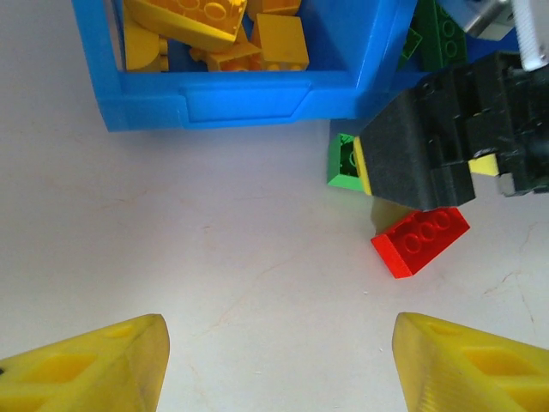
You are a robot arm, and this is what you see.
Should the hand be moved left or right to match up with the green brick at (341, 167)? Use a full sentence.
To grasp the green brick at (341, 167), the jaws have to slide right.

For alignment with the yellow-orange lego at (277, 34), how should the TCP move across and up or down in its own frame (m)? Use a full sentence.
The end effector points straight at the yellow-orange lego at (277, 34) after shifting 0.001 m left and 0.078 m up.

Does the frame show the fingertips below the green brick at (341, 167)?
Yes.

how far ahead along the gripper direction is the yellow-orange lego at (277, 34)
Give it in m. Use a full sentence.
For the fingertips to be even with the yellow-orange lego at (277, 34), the arm must advance 0.179 m.

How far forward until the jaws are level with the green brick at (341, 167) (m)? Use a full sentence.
The approach-axis offset between the TCP and the green brick at (341, 167) is 0.147 m.

